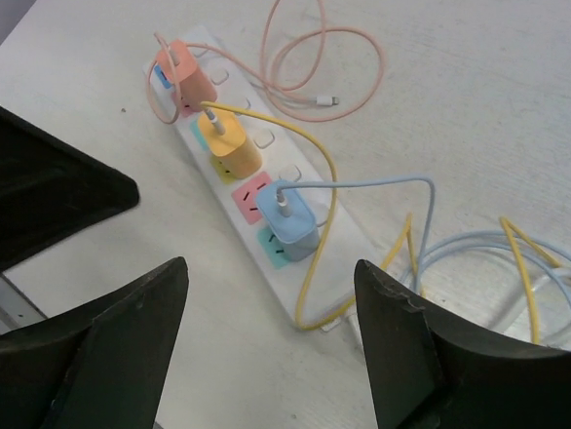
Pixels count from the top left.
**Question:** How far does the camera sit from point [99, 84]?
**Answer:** 17.1 inches.

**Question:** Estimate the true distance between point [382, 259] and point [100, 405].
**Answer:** 9.3 inches.

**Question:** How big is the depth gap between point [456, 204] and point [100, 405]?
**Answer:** 8.1 inches.

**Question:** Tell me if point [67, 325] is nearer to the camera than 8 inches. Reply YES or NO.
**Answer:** YES.

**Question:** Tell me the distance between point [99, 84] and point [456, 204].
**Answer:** 15.5 inches.

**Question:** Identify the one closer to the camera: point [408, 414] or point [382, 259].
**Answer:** Point [408, 414].

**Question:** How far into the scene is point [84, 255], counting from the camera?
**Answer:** 14.3 inches.

